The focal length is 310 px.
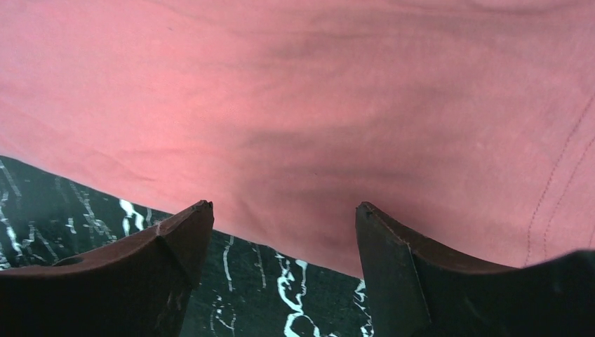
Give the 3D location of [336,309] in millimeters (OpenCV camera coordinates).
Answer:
(25, 89, 196)

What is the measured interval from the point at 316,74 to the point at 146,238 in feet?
0.33

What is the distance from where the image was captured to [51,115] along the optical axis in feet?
0.72

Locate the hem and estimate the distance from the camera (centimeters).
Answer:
(295, 239), 18.5 centimeters

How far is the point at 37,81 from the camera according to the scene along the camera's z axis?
0.694ft

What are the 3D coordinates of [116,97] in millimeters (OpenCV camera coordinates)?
(-116, -47, 192)

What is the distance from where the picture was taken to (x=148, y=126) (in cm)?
19.2

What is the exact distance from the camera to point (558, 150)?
4.88 inches

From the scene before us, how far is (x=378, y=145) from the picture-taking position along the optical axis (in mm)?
148

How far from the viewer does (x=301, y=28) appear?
14.1 cm

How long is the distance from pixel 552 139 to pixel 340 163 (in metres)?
0.09

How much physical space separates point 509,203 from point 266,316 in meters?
0.17

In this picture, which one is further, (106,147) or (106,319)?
(106,147)

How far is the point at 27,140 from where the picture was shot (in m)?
0.24

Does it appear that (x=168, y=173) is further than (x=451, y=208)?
Yes

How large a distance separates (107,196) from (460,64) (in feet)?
0.82

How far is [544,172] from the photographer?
12.8cm

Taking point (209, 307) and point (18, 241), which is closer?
point (209, 307)
